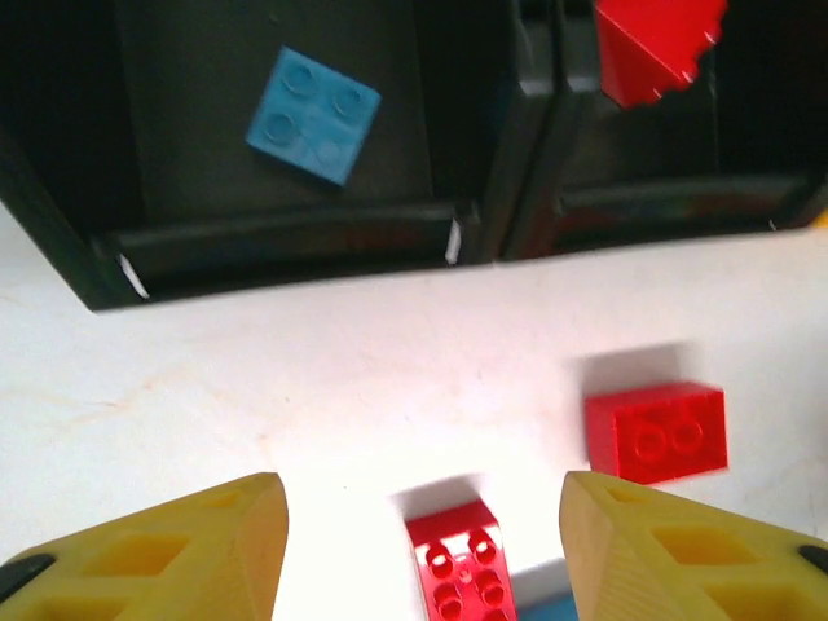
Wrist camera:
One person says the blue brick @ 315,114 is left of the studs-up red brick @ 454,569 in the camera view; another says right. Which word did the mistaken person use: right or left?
Right
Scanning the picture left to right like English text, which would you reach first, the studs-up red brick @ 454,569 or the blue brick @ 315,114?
The blue brick
